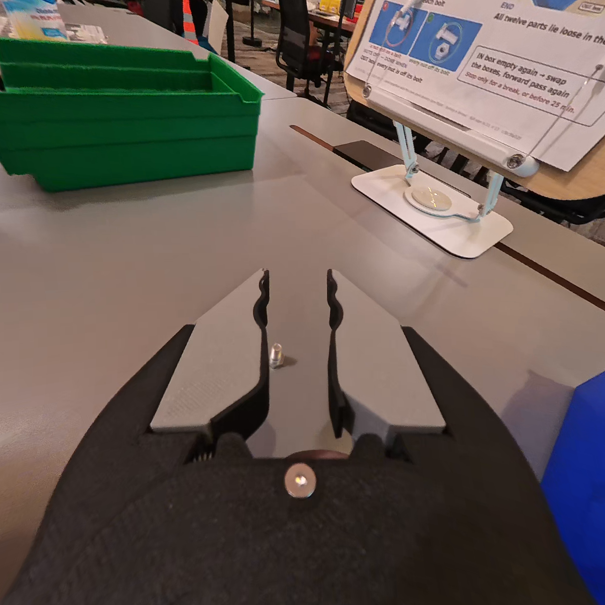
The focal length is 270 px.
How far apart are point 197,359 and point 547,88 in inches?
13.58

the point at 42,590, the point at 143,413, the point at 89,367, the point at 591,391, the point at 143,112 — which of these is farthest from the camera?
the point at 143,112

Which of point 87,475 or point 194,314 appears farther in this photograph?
point 194,314

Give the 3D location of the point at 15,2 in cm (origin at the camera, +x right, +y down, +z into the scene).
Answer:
(-50.9, -53.1, 45.1)

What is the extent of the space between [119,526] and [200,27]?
4966 millimetres

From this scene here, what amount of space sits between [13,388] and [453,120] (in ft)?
1.44

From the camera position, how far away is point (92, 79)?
1.264 ft

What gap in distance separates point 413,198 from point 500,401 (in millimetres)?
311

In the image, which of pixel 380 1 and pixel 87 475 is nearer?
pixel 87 475

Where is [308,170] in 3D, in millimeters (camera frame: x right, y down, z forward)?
(8, -223, 444)

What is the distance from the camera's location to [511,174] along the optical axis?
0.848 ft

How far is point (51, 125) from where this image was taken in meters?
0.27

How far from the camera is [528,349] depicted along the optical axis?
27.0cm

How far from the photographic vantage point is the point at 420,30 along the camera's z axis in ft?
0.92

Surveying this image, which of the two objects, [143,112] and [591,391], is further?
[143,112]

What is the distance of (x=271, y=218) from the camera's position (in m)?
0.34

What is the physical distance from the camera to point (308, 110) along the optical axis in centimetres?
64.4

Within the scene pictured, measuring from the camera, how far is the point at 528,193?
60.17 inches

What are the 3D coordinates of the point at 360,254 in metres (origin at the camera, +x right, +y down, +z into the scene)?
(0.070, -0.060, 0.325)

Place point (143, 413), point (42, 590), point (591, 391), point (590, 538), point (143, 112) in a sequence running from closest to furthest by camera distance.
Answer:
point (42, 590) → point (143, 413) → point (590, 538) → point (591, 391) → point (143, 112)

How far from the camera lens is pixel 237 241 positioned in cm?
30.8

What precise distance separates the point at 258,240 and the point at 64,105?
22.9 cm

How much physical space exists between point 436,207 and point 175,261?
1.218 feet
